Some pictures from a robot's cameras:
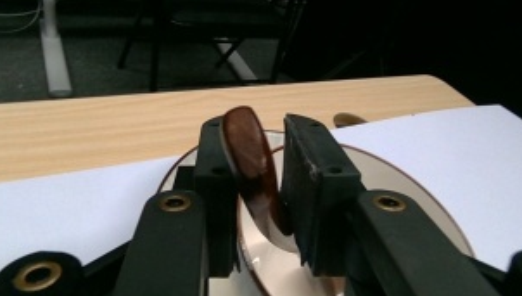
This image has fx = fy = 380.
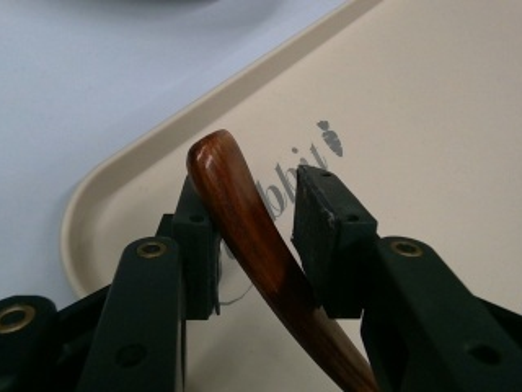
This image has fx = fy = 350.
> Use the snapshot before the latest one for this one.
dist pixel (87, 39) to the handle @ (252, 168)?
The direct distance between pixel (87, 39) and the handle @ (252, 168) works out to 63.0 in.
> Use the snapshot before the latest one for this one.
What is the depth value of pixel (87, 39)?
Along the camera's viewing axis, pixel (87, 39) is 57.2 in out.
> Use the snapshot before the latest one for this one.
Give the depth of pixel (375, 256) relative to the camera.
The distance from the camera to pixel (375, 256) is 2.6 in.
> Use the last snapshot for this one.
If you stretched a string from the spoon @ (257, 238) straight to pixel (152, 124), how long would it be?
The distance of the spoon @ (257, 238) from pixel (152, 124) is about 3.4 in.
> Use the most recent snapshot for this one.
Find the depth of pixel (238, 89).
The picture puts pixel (238, 89) at a depth of 6.0 in.
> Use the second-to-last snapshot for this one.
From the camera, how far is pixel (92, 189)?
The z-distance from the camera to pixel (92, 189) is 9.0 in.
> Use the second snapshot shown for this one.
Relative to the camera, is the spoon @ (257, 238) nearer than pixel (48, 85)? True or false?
True.
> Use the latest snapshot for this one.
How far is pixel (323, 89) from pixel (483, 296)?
The segment joining pixel (323, 89) and pixel (483, 296) has a length of 4.5 in.
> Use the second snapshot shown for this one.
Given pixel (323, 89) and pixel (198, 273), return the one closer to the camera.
Of pixel (323, 89) and pixel (198, 273), the shallower in depth is pixel (198, 273).
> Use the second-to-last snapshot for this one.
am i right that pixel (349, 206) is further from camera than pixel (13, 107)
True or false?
False.
